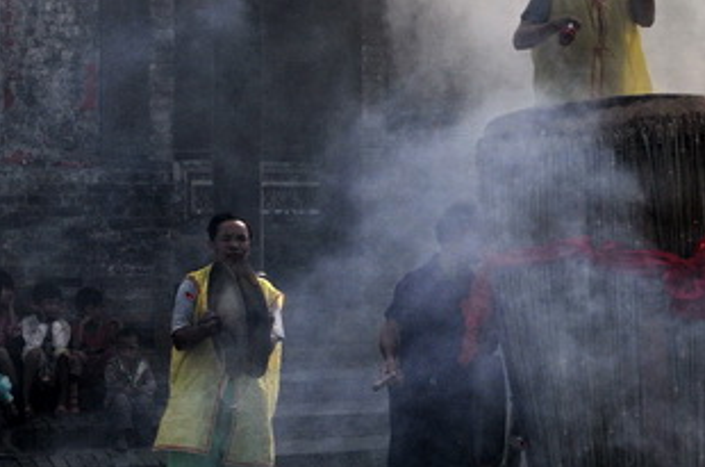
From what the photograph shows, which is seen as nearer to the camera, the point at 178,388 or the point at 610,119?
the point at 610,119

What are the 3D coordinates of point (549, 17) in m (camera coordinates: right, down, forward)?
(0.78, -0.86, 5.86)

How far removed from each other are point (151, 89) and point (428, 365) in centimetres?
451

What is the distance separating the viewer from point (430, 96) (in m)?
10.5

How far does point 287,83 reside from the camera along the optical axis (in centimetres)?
1045

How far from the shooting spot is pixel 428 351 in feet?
20.2

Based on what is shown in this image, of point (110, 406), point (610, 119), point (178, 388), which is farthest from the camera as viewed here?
point (110, 406)

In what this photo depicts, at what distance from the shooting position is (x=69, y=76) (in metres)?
9.91

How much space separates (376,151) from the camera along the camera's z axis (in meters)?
10.4

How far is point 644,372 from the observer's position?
516 centimetres

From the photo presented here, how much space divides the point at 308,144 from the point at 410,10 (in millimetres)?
1193

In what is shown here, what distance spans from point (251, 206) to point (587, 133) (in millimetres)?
5425

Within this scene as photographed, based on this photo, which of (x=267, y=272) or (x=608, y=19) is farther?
(x=267, y=272)

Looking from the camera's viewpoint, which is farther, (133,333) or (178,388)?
(133,333)

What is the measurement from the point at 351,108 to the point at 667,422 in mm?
5608

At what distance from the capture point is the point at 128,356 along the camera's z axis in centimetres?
926

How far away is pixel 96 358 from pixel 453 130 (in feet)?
9.94

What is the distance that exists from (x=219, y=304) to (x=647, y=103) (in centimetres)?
205

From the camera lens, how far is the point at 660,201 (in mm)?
5146

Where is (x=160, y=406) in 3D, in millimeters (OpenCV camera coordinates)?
(-1180, 1063, 9197)

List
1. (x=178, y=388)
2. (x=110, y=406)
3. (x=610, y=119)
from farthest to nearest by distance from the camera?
(x=110, y=406)
(x=178, y=388)
(x=610, y=119)

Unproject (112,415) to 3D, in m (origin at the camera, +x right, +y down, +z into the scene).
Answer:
(-1.43, 1.08, 8.91)

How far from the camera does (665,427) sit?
5183mm
